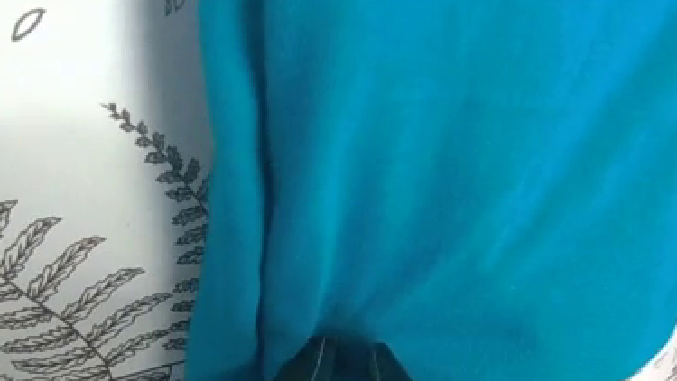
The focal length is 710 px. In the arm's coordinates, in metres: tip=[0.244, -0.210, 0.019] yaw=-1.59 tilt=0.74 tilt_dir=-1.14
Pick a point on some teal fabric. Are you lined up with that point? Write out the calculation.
Teal fabric: at (506, 60)
Where the gripper would land if lowered vertically: (344, 355)
Error right in the image ≈ 0.027 m
Error up in the image ≈ 0.060 m
Image right, in the arm's axes = (cos(yaw), sin(yaw)) = (cos(-1.59), sin(-1.59)) = (-0.019, -1.000)
Image up, in the arm's axes = (-sin(yaw), cos(yaw)) = (1.000, -0.019)
Move = error right * image right + error up * image up = 0.027 * (-0.019, -1.000) + 0.060 * (1.000, -0.019) = (0.059, -0.028) m
New position = tip + move = (0.244, -0.210) + (0.059, -0.028) = (0.303, -0.238) m
Distance to move = sqrt(0.059^2 + (-0.028)^2) = 0.065 m
Lined up (within 0.02 m)? 0.065 >= 0.02, so no
